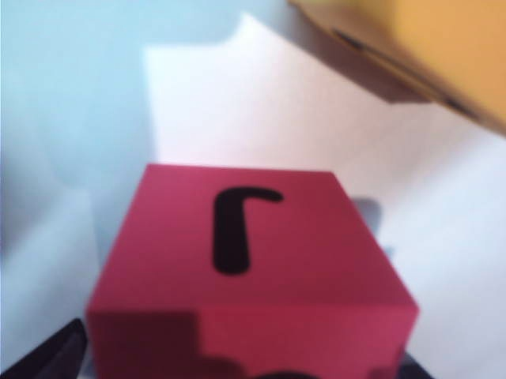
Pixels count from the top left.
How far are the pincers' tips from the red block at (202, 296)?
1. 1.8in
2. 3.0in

1. 1.8in

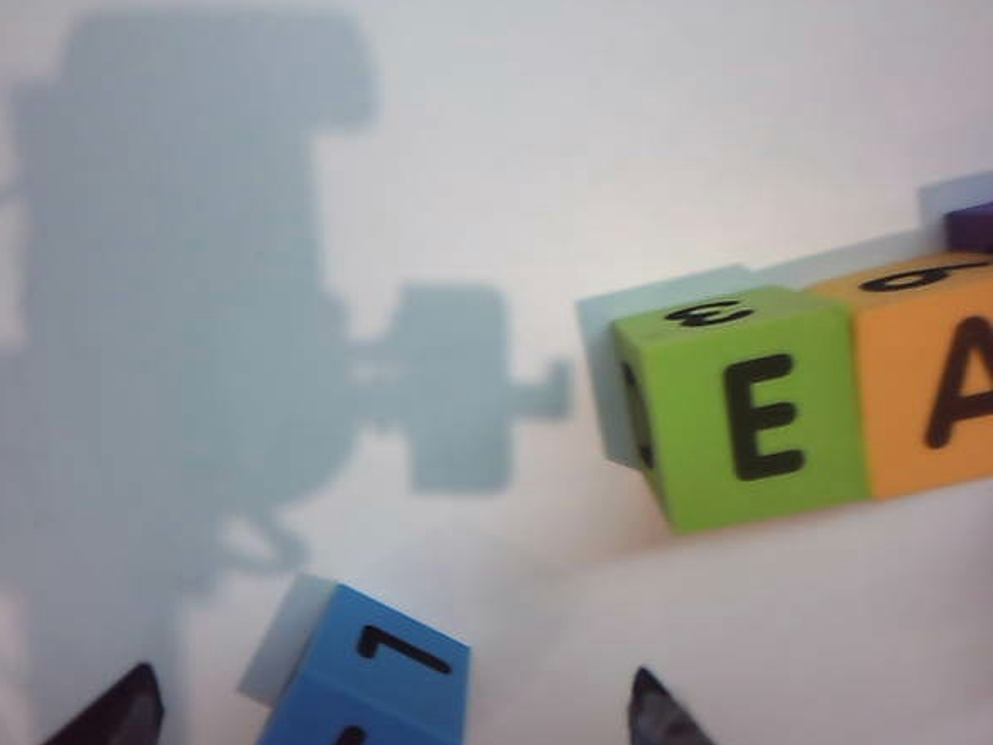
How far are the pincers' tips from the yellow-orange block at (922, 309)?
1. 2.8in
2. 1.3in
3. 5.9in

3. 5.9in

